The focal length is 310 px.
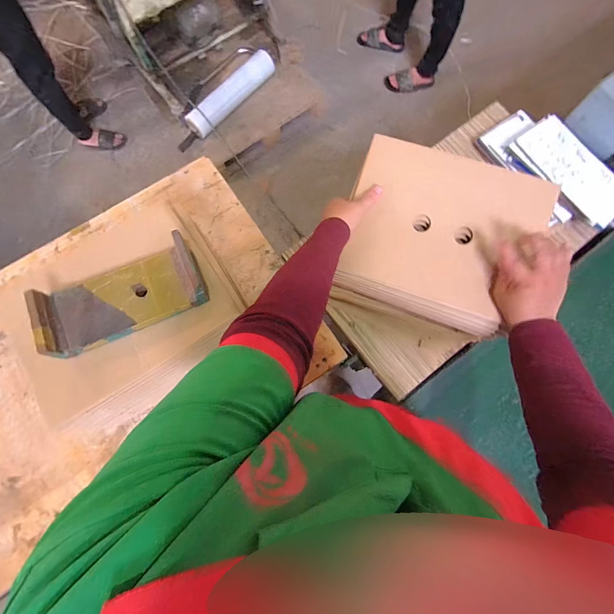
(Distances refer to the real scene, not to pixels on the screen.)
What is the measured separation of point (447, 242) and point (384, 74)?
175.9cm

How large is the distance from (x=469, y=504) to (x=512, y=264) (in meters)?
0.341

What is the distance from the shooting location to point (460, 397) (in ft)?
2.349

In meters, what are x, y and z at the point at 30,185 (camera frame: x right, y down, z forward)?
(-1.517, -0.667, 1.716)

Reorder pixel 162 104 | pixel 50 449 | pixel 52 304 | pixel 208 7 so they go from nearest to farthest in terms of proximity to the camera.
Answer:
pixel 52 304 → pixel 50 449 → pixel 208 7 → pixel 162 104

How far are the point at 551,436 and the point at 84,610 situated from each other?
0.462 m

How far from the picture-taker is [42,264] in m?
0.733

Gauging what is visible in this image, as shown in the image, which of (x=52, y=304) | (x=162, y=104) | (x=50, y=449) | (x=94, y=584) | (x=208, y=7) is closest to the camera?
(x=94, y=584)

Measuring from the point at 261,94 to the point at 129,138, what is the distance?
2.608 feet

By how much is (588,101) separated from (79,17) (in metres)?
2.716

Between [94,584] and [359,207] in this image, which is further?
[359,207]

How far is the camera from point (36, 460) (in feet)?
2.113

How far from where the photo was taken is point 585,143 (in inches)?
27.94

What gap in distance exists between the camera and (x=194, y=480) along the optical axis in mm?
180

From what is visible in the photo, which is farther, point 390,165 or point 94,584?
point 390,165

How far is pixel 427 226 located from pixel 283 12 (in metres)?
2.332

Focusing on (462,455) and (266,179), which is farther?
(266,179)

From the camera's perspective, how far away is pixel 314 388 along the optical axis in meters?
1.419

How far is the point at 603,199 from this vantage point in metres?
0.698

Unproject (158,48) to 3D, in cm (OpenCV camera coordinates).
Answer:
(-71.8, -124.9, 151.2)

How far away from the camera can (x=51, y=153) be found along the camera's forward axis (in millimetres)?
1714

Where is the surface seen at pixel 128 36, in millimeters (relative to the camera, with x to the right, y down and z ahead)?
(-745, -1127, 1304)

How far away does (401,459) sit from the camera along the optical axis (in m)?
0.274
